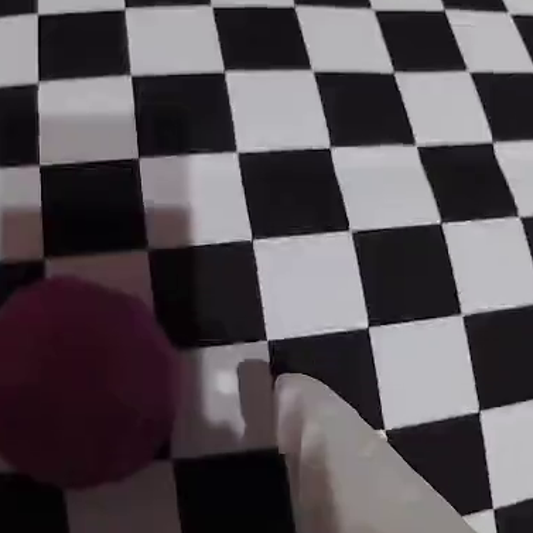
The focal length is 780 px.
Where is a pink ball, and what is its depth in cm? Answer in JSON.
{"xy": [74, 364], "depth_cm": 11.3}
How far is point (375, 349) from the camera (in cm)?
14.7
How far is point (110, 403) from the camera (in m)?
0.113
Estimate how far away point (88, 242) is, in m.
0.150
